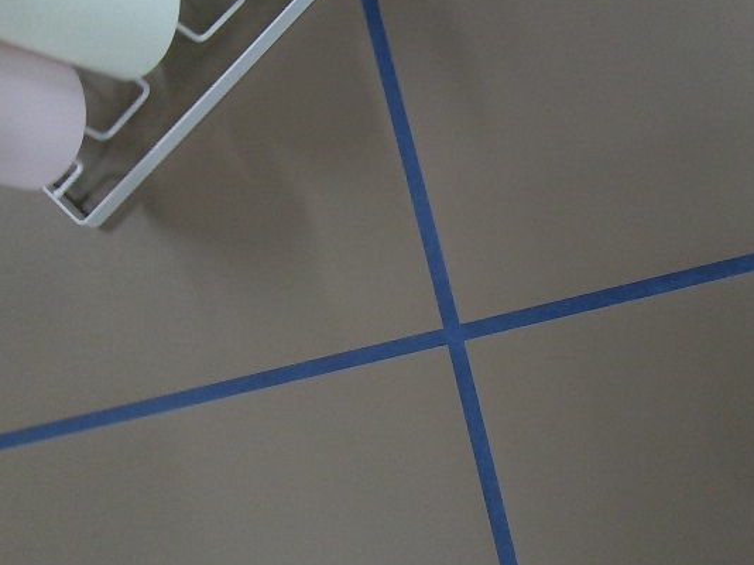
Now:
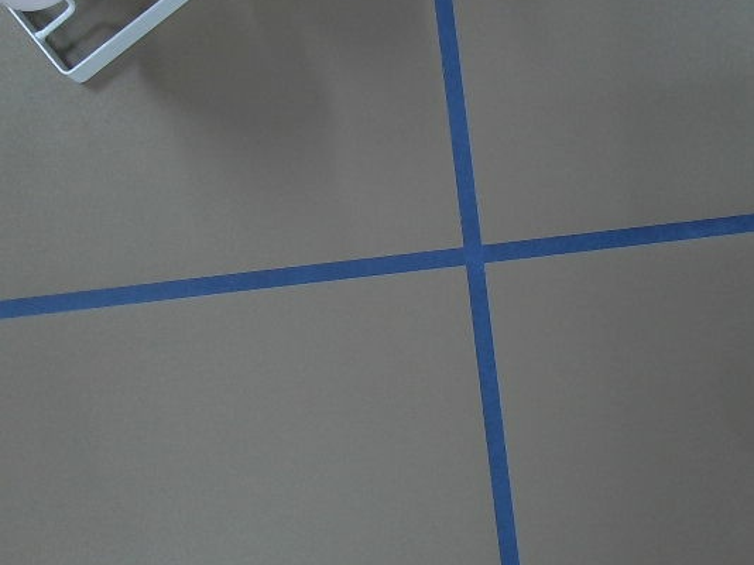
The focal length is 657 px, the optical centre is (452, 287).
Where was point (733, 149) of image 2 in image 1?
[687, 202]
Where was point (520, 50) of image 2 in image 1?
[472, 140]
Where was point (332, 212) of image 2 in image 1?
[321, 312]
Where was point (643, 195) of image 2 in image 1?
[605, 258]
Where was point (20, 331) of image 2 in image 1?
[69, 450]
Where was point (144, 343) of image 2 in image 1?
[173, 450]
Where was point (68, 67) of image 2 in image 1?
[84, 215]
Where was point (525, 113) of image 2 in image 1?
[485, 197]
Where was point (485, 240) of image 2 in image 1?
[462, 319]
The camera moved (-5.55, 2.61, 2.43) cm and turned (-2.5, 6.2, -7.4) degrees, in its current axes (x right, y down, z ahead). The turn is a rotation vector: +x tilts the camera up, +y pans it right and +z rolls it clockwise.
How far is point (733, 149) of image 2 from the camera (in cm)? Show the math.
Match in image 1: (687, 202)
Lens distortion: small
Corrected for the turn = (687, 202) rotated by (2.5, -6.2, 7.4) degrees = (621, 202)
Parallax in x = 621 - 733 = -112 px
Pixels from centre = 621 - 452 = 169 px
Depth = (focal length * move right - pixels from centre * move ahead) / parallax = (657 * (-5.55) - 169 * 2.43) / (-112) = (-3646.35 - 410.67) / (-112) = -4057.02 / (-112) = 36.2 cm
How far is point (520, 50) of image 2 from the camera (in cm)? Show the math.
Match in image 1: (472, 140)
Lens distortion: small
Corrected for the turn = (472, 140) rotated by (2.5, -6.2, 7.4) degrees = (422, 109)
Parallax in x = 422 - 520 = -98 px
Pixels from centre = 422 - 452 = -30 px
Depth = (focal length * move right - pixels from centre * move ahead) / parallax = (657 * (-5.55) - (-30) * 2.43) / (-98) = (-3646.35 - (-72.9)) / (-98) = -3573.45 / (-98) = 36.5 cm
